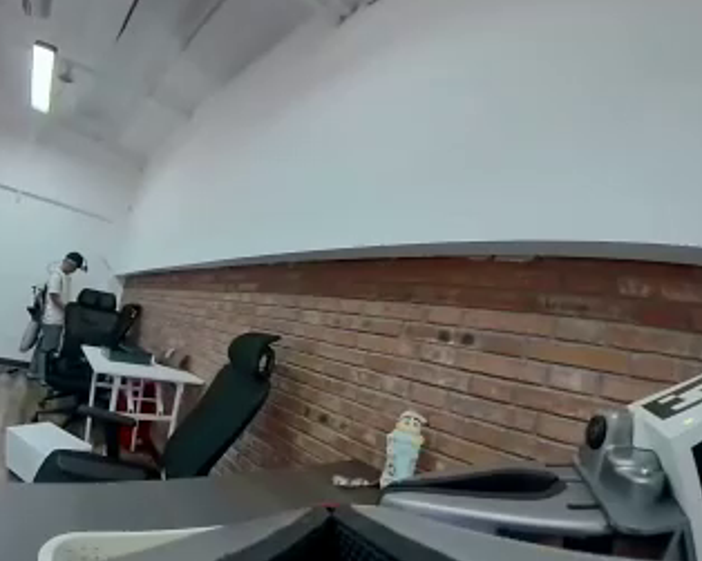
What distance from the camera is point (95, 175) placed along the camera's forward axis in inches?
147.53

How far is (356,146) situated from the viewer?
49.24 inches

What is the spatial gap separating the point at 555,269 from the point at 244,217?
54.39 inches

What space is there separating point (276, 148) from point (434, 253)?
1084mm

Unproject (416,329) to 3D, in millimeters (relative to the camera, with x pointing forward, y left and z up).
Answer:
(1015, -202, -146)

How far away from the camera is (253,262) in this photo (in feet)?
5.32

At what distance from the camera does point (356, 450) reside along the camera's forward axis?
1.01 meters

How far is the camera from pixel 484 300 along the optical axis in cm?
90.8

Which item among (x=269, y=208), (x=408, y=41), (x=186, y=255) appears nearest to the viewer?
(x=408, y=41)

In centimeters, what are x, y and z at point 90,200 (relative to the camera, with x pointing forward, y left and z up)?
(371.1, 330.7, 116.8)

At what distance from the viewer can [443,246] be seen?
3.042ft

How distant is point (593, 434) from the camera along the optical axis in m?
0.15

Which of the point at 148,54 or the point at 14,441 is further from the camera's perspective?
the point at 148,54

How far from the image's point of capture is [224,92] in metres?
2.63

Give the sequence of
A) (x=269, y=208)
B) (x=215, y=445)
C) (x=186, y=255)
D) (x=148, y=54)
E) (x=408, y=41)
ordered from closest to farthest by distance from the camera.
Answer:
1. (x=215, y=445)
2. (x=408, y=41)
3. (x=269, y=208)
4. (x=186, y=255)
5. (x=148, y=54)

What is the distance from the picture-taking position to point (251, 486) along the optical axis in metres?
0.64

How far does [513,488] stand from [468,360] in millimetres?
765

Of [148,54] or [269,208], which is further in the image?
[148,54]

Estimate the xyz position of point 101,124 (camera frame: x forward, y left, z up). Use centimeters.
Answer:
(347.4, 297.1, 204.8)

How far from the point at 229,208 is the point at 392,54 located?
1.12 metres

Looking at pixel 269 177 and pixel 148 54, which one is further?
pixel 148 54

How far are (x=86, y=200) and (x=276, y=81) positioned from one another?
11.098ft

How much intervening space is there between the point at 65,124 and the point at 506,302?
17.085 feet
